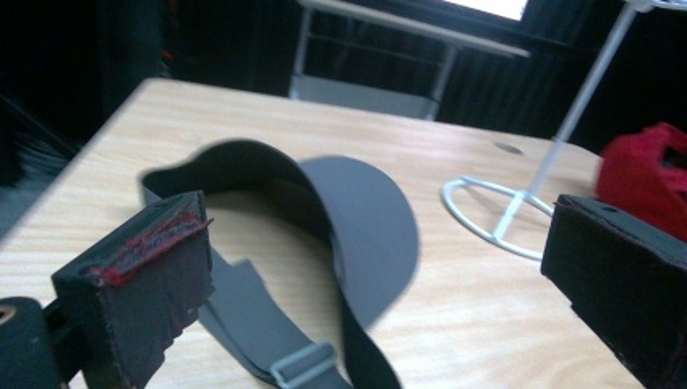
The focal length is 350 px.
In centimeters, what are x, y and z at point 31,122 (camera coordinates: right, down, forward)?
(-99.6, -23.3, 111.5)

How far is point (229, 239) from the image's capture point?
0.763 feet

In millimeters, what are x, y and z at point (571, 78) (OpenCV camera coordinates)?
(933, -479, 1433)

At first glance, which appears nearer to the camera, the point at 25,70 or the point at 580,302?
the point at 580,302

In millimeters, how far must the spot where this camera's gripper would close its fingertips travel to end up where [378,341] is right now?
102

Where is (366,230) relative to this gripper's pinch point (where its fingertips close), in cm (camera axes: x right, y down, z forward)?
(0.6, 1.7, 12.4)

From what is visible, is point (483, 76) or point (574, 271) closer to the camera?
point (574, 271)

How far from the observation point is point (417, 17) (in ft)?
3.82

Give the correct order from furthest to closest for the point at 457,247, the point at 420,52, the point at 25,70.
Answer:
1. the point at 420,52
2. the point at 25,70
3. the point at 457,247

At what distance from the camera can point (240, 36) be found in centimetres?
154.9

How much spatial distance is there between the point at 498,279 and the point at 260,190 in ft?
0.64

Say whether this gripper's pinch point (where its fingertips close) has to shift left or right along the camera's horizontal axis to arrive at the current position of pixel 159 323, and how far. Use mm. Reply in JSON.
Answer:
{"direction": "left", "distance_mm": 45}

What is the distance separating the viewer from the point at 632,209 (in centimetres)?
38.9

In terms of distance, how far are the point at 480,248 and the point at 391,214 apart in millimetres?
87

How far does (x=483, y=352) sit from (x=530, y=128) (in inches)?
63.60

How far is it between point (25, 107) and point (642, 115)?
2175 millimetres

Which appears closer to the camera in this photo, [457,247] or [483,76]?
[457,247]

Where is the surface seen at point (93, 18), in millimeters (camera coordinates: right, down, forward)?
(-839, -592, 1168)

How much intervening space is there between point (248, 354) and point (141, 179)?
0.409 feet

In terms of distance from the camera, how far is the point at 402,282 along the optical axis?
22.9 cm

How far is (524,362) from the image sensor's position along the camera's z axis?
196 millimetres

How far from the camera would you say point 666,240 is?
66mm

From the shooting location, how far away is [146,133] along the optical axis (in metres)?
0.34

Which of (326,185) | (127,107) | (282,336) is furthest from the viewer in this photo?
(127,107)

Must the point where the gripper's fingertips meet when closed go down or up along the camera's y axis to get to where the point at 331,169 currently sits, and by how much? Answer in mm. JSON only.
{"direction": "up", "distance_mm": 27}

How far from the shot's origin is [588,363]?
0.675 ft

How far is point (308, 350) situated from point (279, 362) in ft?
0.05
